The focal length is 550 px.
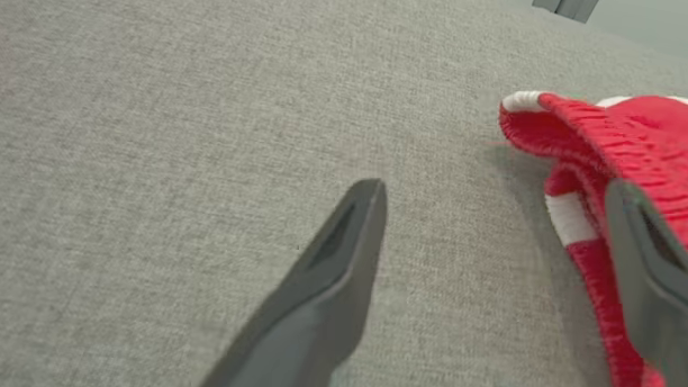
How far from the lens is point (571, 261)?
0.177m

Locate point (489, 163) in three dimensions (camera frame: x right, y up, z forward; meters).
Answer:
(0.055, 0.011, 0.203)

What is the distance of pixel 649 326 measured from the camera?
76mm

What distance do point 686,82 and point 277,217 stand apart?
274mm

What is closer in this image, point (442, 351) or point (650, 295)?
point (650, 295)

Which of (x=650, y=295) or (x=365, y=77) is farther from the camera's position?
(x=365, y=77)

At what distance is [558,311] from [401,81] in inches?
4.46

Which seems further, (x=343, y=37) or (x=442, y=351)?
(x=343, y=37)

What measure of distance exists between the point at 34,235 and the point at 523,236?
0.453ft

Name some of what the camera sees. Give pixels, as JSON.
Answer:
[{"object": "elastic waistband", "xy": [658, 153]}]

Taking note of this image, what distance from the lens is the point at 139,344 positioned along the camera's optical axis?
0.467 ft

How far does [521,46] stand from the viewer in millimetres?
275

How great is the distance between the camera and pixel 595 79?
10.56 inches

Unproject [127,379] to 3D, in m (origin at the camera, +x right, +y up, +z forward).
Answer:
(-0.047, -0.041, 0.137)

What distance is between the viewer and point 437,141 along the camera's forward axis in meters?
0.206

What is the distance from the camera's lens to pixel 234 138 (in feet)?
0.620

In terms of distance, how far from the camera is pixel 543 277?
171 millimetres

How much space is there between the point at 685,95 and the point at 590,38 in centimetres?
6.7
